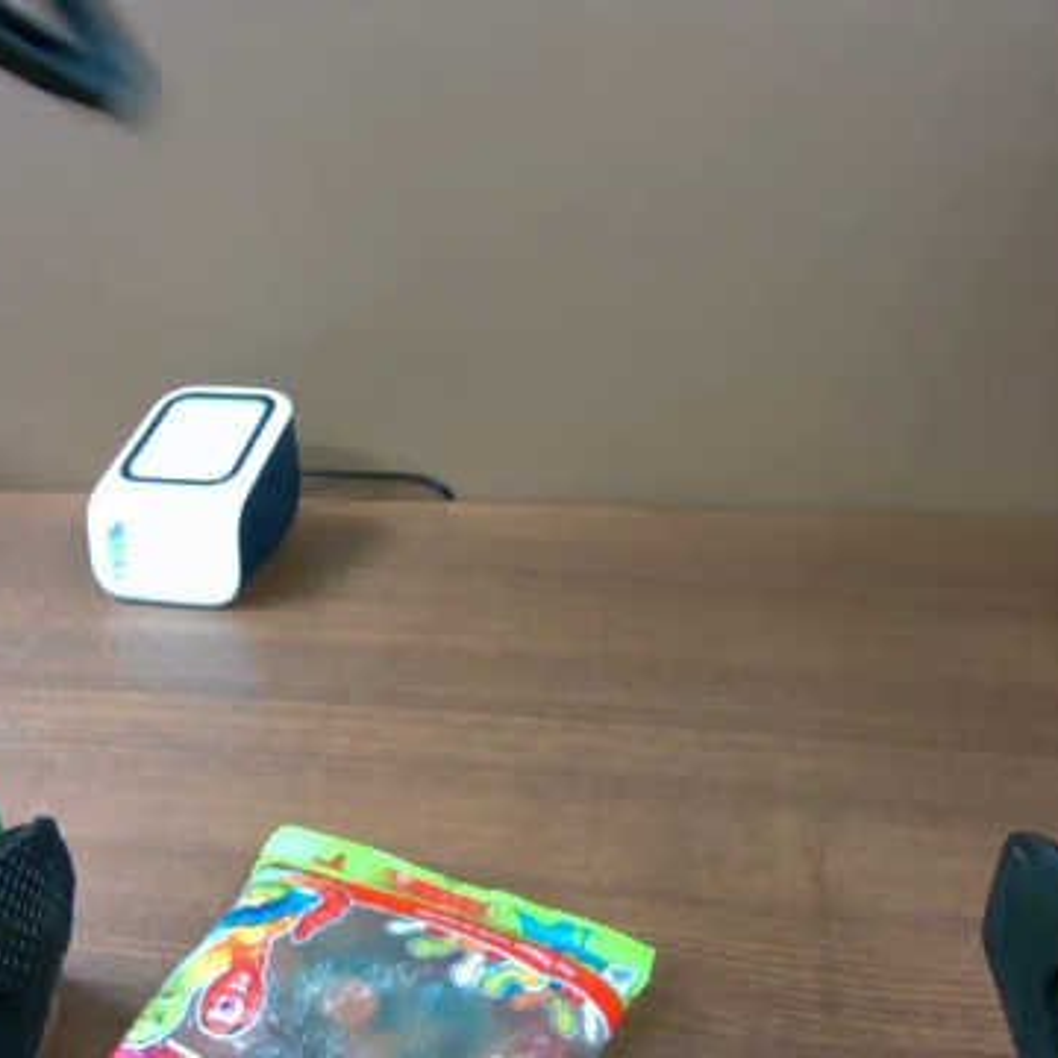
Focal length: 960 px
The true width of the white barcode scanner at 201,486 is one hundred ten millimetres.
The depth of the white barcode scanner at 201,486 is five hundred ten millimetres.
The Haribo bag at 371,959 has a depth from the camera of two hundred sixty-four millimetres.
